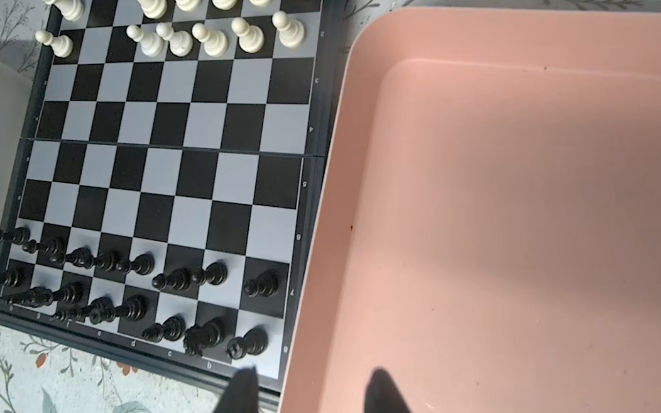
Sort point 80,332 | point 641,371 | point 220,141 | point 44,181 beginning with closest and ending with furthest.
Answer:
point 641,371, point 220,141, point 80,332, point 44,181

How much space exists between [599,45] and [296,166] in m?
0.157

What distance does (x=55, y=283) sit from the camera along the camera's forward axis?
0.286 metres

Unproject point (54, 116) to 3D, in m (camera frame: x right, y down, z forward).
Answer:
(-0.206, -0.063, 0.301)

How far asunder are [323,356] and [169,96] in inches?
6.99

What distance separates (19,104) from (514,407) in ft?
1.232

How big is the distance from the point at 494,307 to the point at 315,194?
4.05 inches

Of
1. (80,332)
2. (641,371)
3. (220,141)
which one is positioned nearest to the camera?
(641,371)

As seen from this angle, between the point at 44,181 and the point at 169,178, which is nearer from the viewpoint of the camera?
the point at 169,178

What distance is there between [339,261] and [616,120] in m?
0.151

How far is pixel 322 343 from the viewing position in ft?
0.758

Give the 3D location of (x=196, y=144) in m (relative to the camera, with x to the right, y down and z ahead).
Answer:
(-0.085, -0.037, 0.259)

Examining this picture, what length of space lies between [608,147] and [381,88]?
4.56 inches

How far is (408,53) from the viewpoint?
0.772ft

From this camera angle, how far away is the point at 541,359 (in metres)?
0.210

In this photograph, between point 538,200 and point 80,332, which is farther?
point 80,332

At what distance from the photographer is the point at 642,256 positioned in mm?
200

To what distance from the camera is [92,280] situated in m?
0.276

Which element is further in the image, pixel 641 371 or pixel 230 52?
pixel 230 52

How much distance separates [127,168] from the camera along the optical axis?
274mm

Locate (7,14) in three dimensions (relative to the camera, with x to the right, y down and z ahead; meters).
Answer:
(-0.301, -0.168, 0.364)

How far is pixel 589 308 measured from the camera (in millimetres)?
205

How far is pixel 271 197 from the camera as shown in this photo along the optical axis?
0.788ft
